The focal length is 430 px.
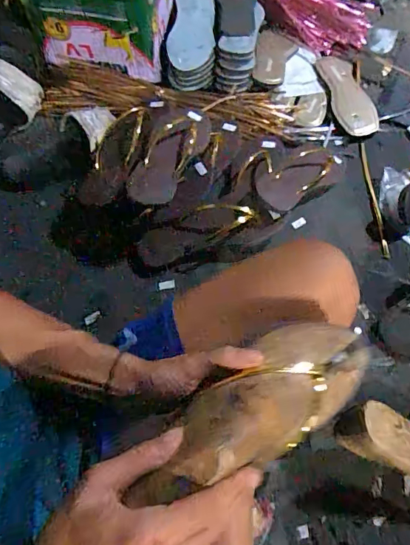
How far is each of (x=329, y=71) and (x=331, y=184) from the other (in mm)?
320

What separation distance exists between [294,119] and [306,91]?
0.295 feet

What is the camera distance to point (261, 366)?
35.8cm

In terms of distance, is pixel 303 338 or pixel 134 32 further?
pixel 134 32

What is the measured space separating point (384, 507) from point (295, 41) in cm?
89.0

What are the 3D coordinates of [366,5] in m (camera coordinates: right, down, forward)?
(0.395, -0.654, 0.955)

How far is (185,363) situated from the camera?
389 mm

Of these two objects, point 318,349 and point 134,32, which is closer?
point 318,349

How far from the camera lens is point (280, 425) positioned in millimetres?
328

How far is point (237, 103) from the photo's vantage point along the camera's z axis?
0.81 metres

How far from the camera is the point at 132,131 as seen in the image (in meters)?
0.72

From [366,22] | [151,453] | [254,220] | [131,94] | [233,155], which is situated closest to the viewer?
[151,453]

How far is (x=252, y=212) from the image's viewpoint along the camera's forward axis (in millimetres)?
659

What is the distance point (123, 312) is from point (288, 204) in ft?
1.03

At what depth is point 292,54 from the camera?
0.89m

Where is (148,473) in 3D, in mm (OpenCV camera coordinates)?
(-36, 132, 306)

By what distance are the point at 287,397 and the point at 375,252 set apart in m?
0.44

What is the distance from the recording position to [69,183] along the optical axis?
0.71 m

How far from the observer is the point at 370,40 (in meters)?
0.93

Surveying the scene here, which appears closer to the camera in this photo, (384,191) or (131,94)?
(384,191)

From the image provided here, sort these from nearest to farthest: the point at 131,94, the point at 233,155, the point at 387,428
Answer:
the point at 387,428 → the point at 233,155 → the point at 131,94

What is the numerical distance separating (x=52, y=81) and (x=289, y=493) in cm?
82.0

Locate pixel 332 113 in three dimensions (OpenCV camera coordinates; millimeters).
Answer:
(264, -328, 837)
